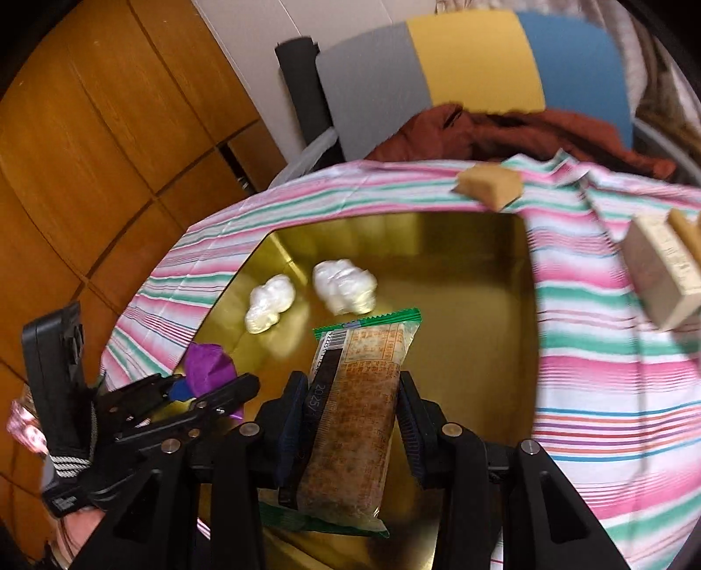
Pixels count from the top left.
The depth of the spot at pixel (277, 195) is 20.3 in.
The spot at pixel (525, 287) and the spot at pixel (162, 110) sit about 47.2 in from each other.
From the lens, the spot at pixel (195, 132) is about 31.2 in away.
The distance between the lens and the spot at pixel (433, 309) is 8.2 in.
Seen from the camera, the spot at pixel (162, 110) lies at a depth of 24.6 in.
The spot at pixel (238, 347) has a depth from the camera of 10.6 in.
